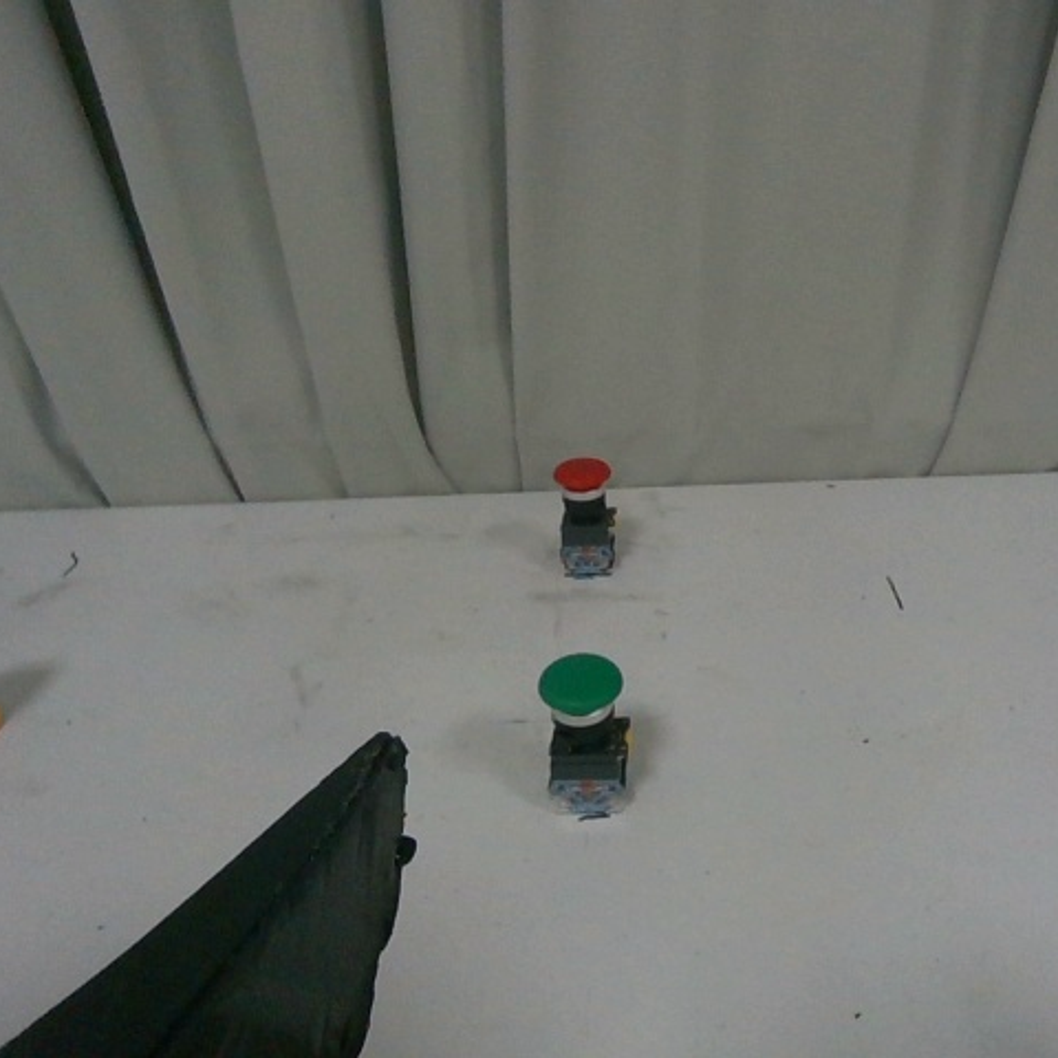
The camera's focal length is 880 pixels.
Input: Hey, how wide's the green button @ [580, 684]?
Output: 3.5 centimetres
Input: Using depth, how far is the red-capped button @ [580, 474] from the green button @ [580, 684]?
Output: 21.1 centimetres
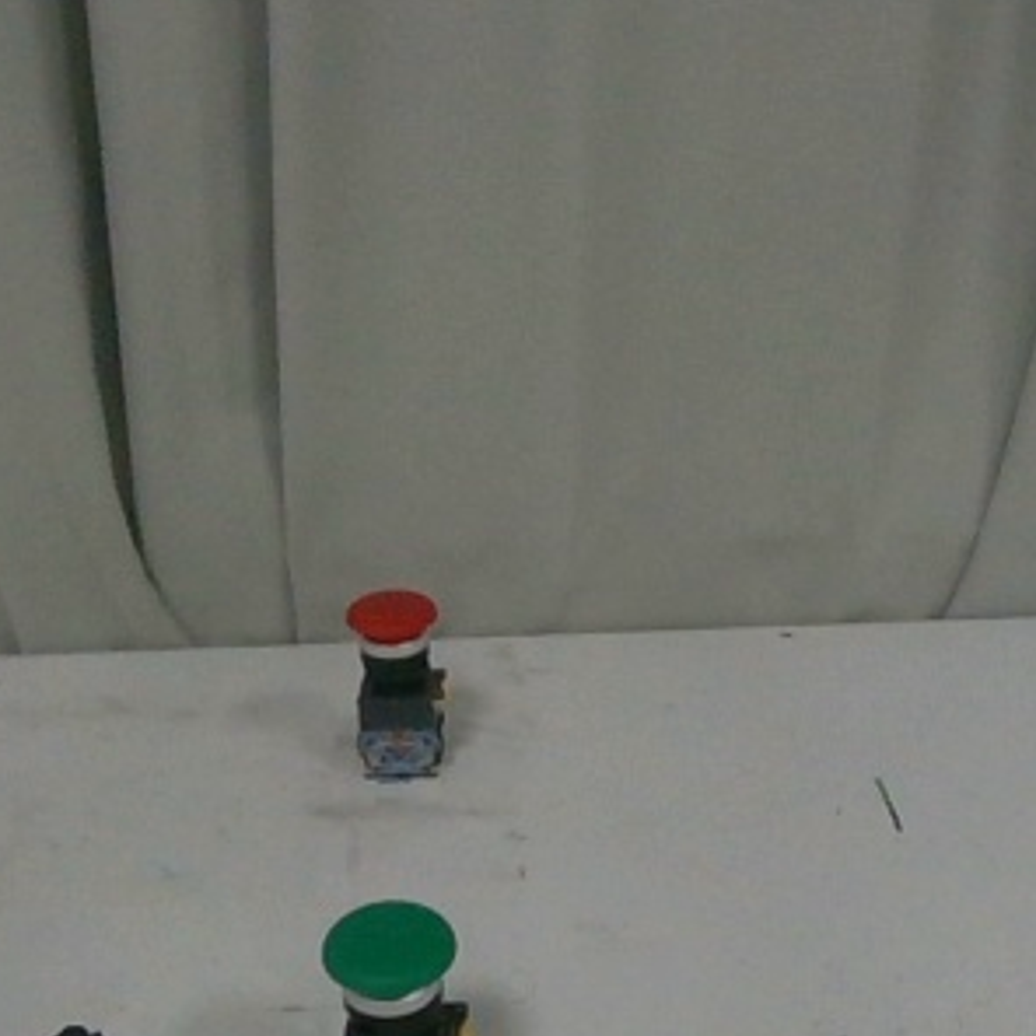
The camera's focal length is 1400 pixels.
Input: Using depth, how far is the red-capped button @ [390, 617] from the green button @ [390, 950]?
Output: 21.1 centimetres
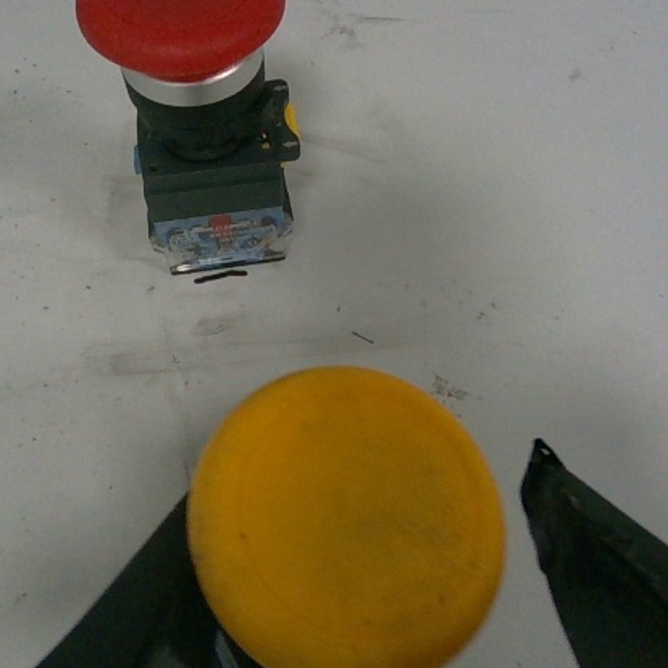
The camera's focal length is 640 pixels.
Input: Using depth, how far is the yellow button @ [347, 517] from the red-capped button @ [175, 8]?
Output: 9.4 centimetres
